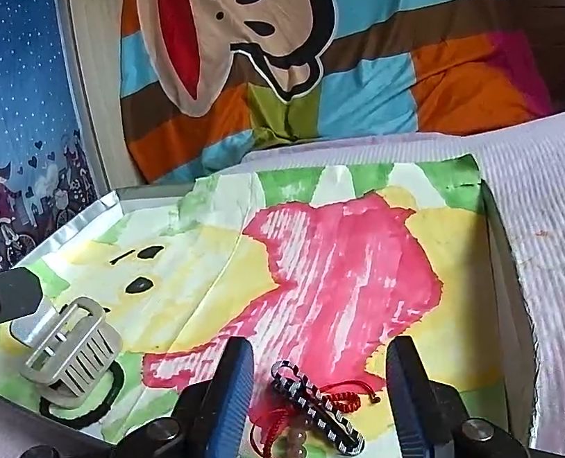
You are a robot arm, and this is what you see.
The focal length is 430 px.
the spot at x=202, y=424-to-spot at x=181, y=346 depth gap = 159 millimeters.
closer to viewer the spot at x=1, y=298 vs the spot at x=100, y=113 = The spot at x=1, y=298.
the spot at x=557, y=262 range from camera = 215 millimeters.
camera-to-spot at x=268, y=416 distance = 183 millimeters.
